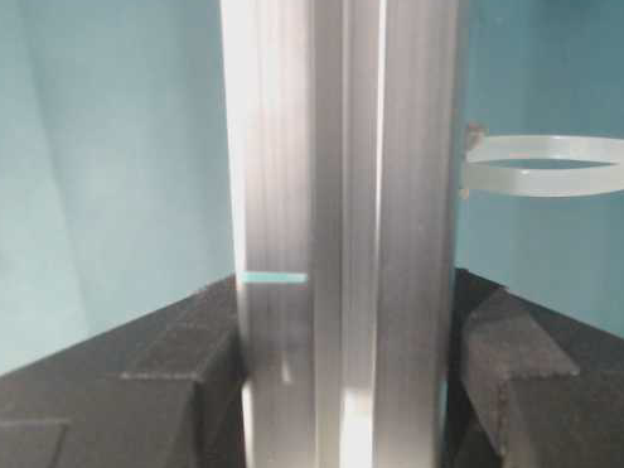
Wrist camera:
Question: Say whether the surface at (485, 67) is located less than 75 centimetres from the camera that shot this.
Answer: yes

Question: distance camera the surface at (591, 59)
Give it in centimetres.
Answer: 36.5 centimetres

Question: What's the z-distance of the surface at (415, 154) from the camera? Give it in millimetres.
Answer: 105 millimetres

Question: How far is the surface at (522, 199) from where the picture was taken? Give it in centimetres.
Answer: 40.1 centimetres

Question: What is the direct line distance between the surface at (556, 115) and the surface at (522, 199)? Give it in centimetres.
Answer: 4.6 centimetres

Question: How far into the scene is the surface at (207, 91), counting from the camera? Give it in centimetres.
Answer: 38.8 centimetres

